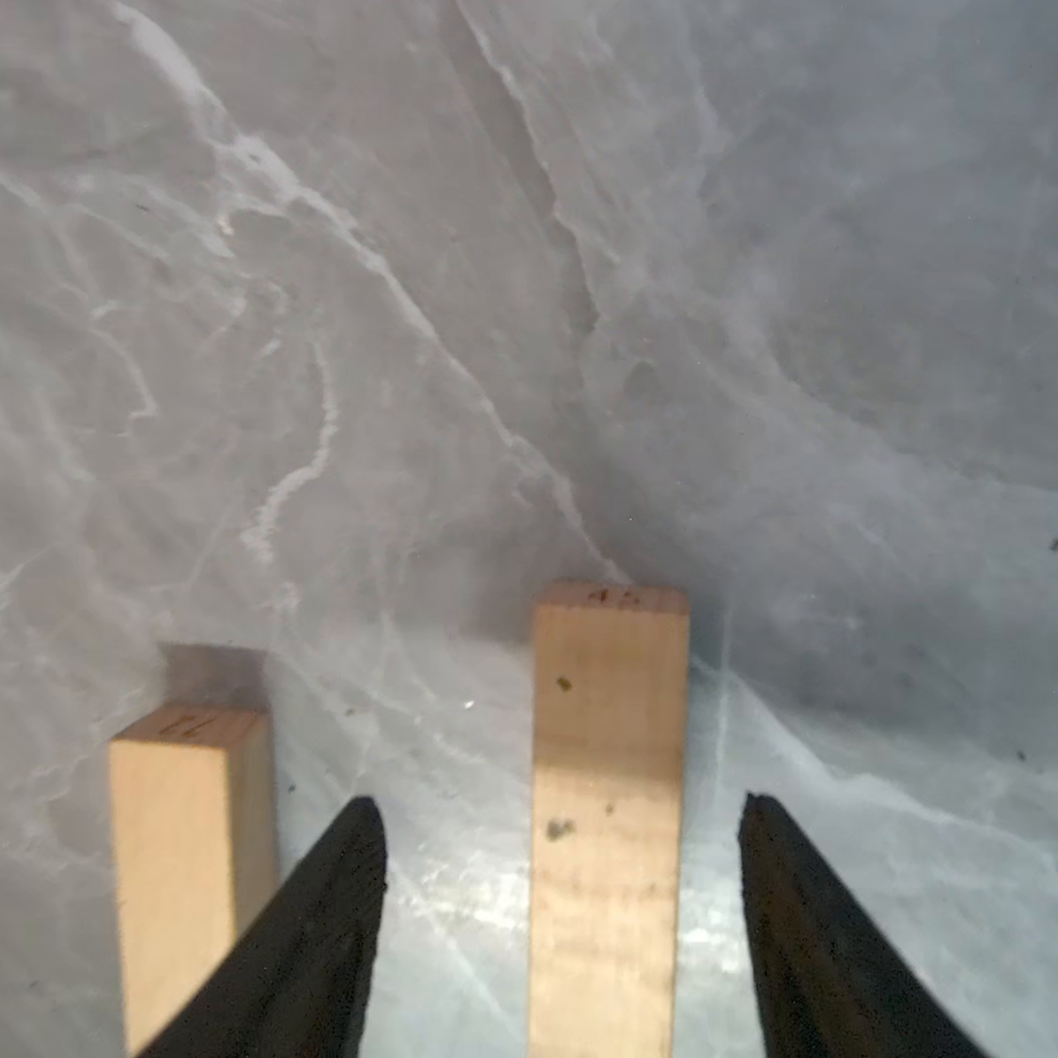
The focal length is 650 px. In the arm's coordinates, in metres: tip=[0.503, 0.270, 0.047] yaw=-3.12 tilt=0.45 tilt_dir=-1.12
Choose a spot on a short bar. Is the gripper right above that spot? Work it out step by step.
Short bar: at (610, 681)
Going straight down, the gripper lands at: (570, 783)
Error right in the image ≈ 0.007 m
Error up in the image ≈ 0.017 m
Image right, in the arm's axes = (cos(yaw), sin(yaw)) = (cos(-3.12), sin(-3.12)) = (-1.000, -0.022)
Image up, in the arm's axes = (-sin(yaw), cos(yaw)) = (0.022, -1.000)
Move = error right * image right + error up * image up = 0.007 * (-1.000, -0.022) + 0.017 * (0.022, -1.000) = (-0.007, -0.017) m
New position = tip + move = (0.503, 0.270) + (-0.007, -0.017) = (0.496, 0.253) m
Length of the move = sqrt((-0.007)^2 + (-0.017)^2) = 0.018 m
Lined up (within 0.02 m)? 0.018 < 0.02, so yes
